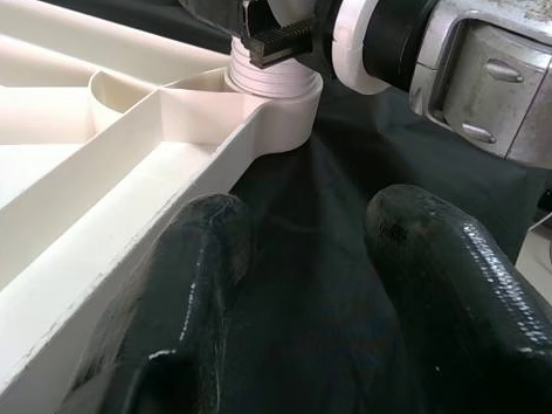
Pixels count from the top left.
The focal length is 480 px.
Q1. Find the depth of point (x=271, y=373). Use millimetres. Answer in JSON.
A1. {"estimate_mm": 180}

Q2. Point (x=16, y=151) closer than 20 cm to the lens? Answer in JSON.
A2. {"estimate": false}

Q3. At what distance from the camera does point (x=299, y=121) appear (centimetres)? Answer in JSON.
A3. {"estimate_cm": 26.4}

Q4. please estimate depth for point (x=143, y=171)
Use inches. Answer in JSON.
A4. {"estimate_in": 9.4}

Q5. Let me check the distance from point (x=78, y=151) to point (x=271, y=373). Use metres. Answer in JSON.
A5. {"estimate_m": 0.120}

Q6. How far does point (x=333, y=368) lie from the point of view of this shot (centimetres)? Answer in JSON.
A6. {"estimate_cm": 18.8}

